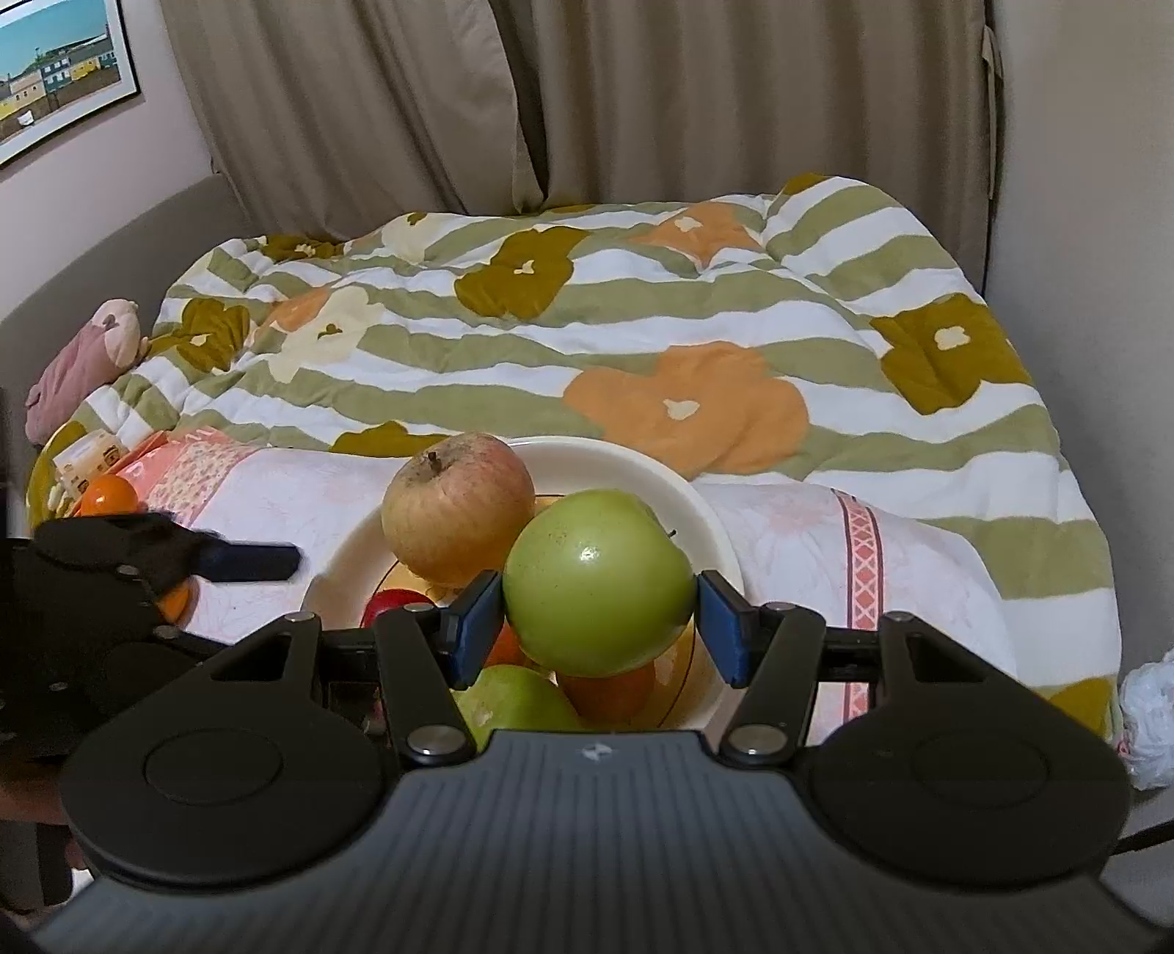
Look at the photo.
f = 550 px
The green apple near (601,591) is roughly five centimetres across.
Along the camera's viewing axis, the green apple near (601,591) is twelve centimetres out.
